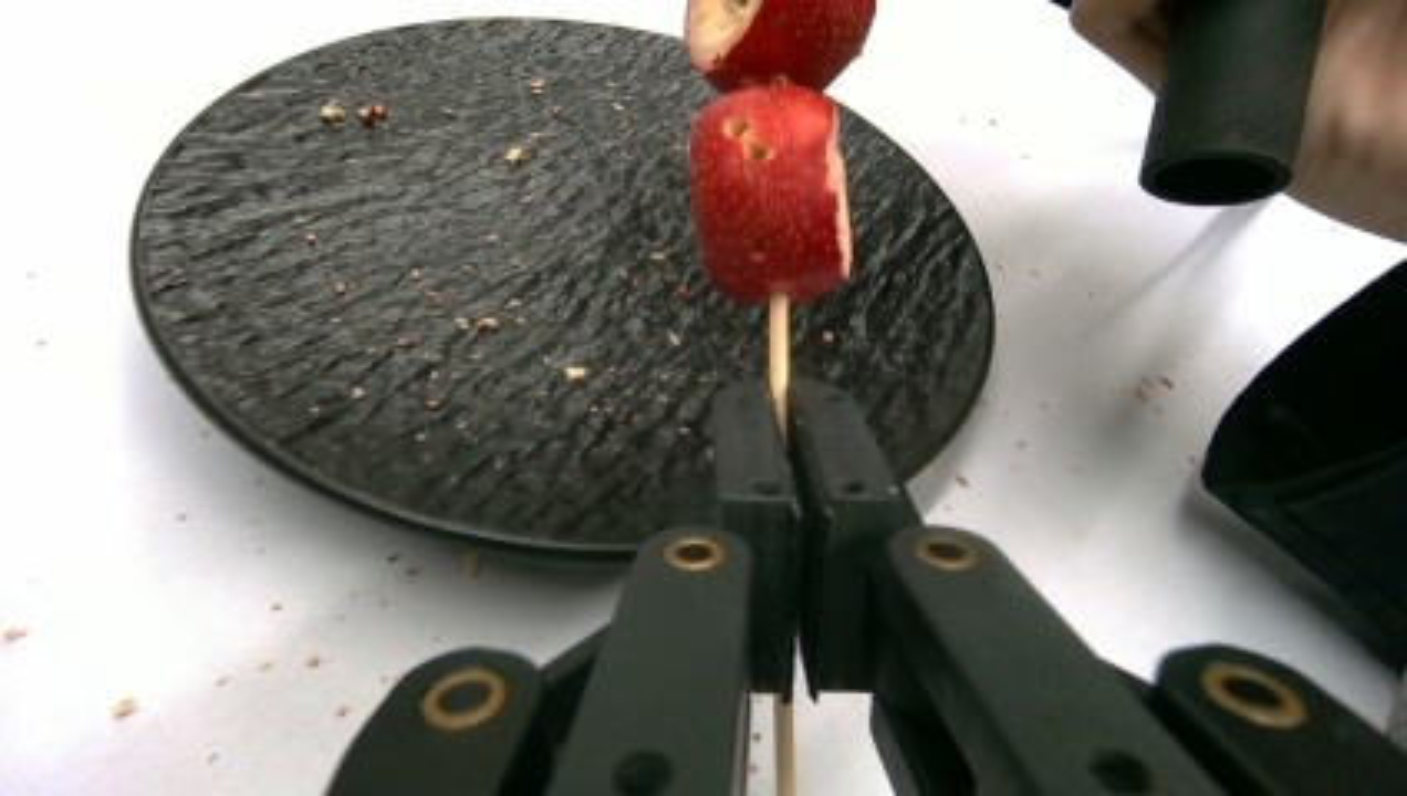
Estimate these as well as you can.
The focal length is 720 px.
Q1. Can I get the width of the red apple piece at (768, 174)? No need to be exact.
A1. 2 cm.

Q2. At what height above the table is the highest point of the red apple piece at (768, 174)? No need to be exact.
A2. 8 cm.

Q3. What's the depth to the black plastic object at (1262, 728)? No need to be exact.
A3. 6 cm.

